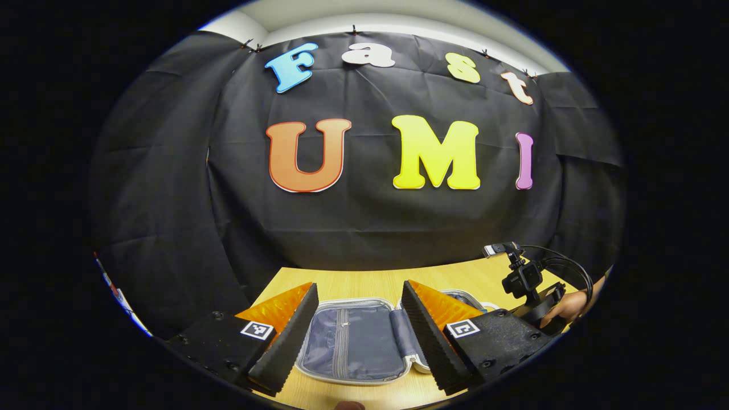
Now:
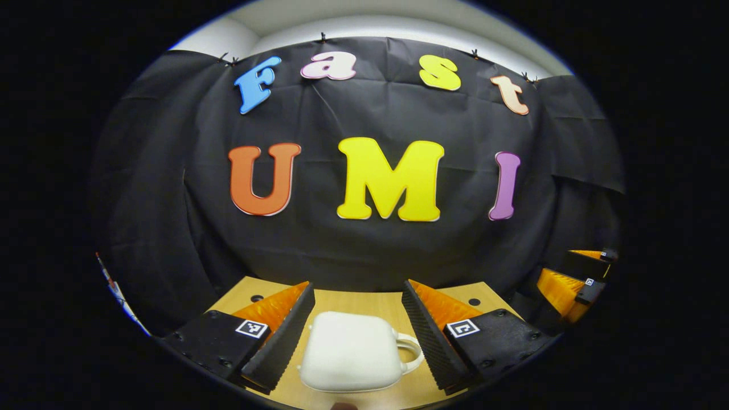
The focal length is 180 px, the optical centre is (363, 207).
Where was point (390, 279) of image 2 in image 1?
[443, 249]
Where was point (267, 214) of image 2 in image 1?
[316, 190]
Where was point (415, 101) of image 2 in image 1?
[448, 89]
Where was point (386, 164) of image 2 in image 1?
[435, 138]
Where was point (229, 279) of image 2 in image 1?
[259, 276]
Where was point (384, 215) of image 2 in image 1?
[435, 184]
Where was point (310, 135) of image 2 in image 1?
[358, 112]
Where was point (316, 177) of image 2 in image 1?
[371, 150]
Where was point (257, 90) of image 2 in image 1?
[295, 71]
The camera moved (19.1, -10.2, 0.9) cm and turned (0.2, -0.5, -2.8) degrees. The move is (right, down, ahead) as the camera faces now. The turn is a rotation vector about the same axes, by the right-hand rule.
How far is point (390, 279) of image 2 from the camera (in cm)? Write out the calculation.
Match in image 1: (443, 249)
Lens distortion: too large to triangulate
Estimated depth: about 60.2 cm
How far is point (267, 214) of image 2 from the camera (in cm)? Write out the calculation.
Match in image 1: (316, 190)
Lens distortion: too large to triangulate
Estimated depth: about 57.7 cm
